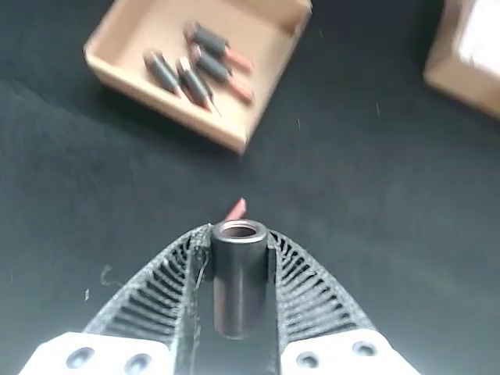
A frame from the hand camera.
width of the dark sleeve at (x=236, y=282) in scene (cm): 2
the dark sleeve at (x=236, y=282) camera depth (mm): 121
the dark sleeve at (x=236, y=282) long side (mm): 43
